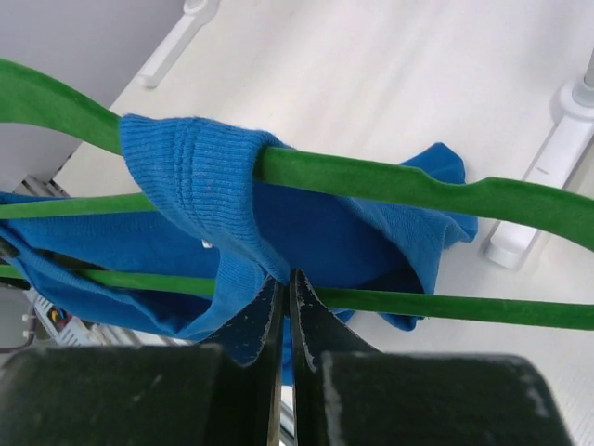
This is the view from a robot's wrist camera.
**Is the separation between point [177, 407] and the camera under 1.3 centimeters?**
No

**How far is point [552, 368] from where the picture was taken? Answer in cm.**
Somewhere near 29.0 centimeters.

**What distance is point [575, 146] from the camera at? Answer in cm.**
Roughly 32.8 centimeters from the viewpoint.

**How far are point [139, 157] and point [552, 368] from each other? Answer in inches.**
Around 13.4 inches.

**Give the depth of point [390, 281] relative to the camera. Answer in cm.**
20.3 centimeters or so.

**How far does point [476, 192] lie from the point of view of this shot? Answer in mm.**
Depth: 101 millimeters.

